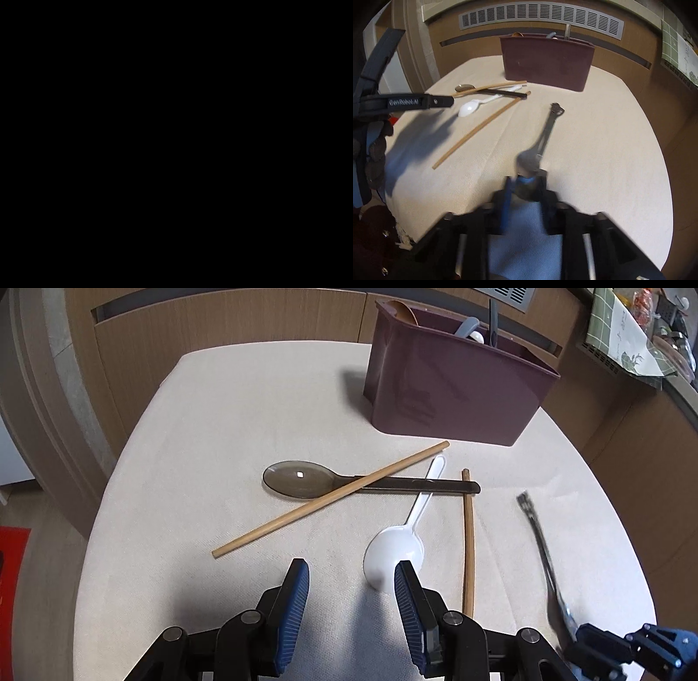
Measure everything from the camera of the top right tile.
Question: Can you tell if the surface at <436, 133> is closer to the camera than the maroon utensil bin at <547, 62>?
[A] Yes
[B] No
Answer: A

Question: How far is the metal spoon at <540, 142> from me, looking through this camera?
[A] 28.0 centimetres
[B] 16.7 centimetres
Answer: B

Question: Tell me how far into the scene the surface at <577, 153> sits, measured from the camera.
[A] 9.8 centimetres
[B] 24.6 centimetres
[C] 6.1 centimetres
[D] 15.5 centimetres
Answer: D

